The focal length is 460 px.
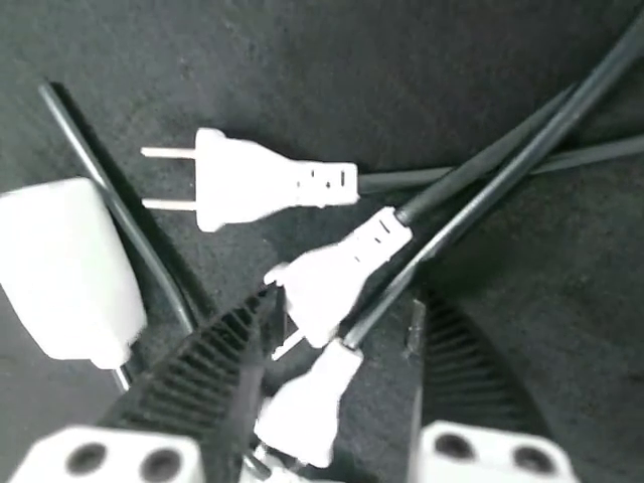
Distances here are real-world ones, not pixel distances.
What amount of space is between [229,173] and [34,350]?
0.338 feet

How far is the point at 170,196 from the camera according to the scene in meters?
0.120

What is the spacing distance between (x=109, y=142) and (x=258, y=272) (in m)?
0.050

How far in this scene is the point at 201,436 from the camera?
8.2 centimetres

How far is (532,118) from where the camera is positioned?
95 mm

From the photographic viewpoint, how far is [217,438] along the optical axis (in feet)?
0.268

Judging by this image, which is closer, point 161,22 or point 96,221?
point 161,22

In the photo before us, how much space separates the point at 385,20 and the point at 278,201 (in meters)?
0.046

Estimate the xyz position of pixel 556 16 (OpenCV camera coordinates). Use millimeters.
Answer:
(46, -42, 88)

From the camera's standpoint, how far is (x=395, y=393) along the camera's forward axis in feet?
0.426

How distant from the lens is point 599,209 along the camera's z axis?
0.327 ft

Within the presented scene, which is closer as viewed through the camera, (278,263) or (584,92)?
(584,92)

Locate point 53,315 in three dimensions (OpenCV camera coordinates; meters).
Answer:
(-0.073, 0.022, 0.128)

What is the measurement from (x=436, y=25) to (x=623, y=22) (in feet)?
0.113

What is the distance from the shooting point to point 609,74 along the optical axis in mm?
89

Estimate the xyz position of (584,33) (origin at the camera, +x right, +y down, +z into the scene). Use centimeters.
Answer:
(5.1, -3.9, 8.8)

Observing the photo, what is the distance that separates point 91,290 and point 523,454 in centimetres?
11.2

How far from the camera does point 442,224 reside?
0.108 m

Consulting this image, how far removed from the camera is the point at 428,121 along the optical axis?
0.099 m

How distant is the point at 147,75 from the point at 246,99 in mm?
24

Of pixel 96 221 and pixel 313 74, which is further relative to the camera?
pixel 96 221
